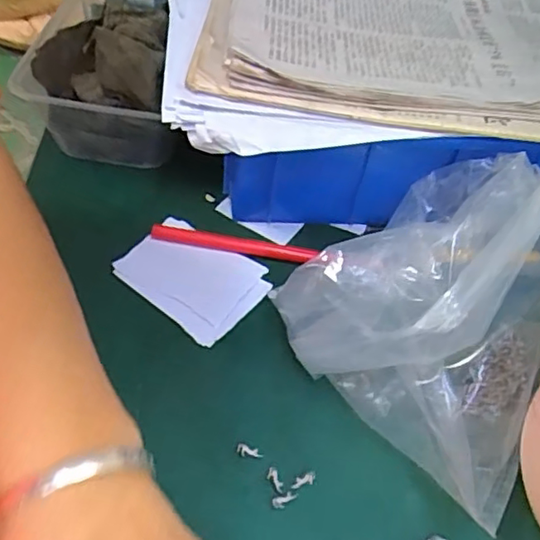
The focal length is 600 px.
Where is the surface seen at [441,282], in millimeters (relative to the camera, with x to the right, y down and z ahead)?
(78, 6, 272)

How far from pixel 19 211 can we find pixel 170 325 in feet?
0.352

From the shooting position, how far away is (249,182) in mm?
392

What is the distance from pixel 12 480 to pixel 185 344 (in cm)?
15.0

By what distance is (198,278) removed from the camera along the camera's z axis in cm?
36.7

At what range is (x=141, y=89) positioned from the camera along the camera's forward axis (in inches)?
14.62

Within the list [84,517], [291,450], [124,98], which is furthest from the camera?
[124,98]

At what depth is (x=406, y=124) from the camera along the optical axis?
1.070 ft

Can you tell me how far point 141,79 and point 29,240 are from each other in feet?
0.492

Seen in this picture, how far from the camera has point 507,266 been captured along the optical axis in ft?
0.911

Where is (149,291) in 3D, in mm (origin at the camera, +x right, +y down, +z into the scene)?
(-69, 12, 354)

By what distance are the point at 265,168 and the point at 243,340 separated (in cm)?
11.0

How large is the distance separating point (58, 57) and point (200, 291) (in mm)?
199

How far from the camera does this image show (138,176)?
0.416m

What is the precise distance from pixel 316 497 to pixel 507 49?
11.86 inches

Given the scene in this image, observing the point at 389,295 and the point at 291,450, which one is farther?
the point at 291,450

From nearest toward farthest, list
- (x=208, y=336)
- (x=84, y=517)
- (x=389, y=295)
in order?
(x=84, y=517) → (x=389, y=295) → (x=208, y=336)

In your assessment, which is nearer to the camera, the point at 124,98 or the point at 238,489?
the point at 238,489

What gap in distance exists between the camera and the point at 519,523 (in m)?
0.287

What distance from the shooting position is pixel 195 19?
374 mm

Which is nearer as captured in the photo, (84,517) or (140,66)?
(84,517)

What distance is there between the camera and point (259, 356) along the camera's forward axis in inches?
13.23

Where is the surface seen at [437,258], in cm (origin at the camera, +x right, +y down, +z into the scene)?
(7.8, -0.5, 27.6)
